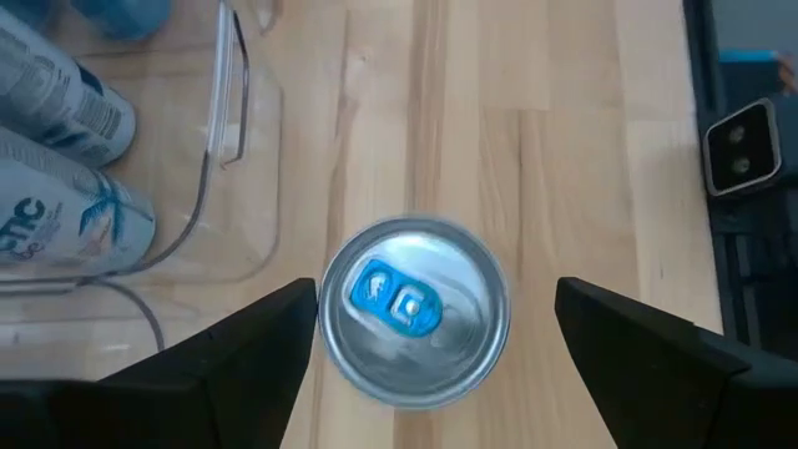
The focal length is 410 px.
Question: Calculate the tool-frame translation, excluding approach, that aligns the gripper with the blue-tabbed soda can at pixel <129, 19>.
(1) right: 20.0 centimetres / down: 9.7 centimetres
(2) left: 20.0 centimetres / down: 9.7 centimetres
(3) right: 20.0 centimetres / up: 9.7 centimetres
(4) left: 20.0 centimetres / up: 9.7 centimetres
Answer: 4

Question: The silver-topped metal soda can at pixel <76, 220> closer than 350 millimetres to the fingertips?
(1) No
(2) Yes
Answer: 2

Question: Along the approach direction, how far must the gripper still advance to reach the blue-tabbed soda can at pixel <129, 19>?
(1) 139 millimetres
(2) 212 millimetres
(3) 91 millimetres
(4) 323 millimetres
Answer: 2

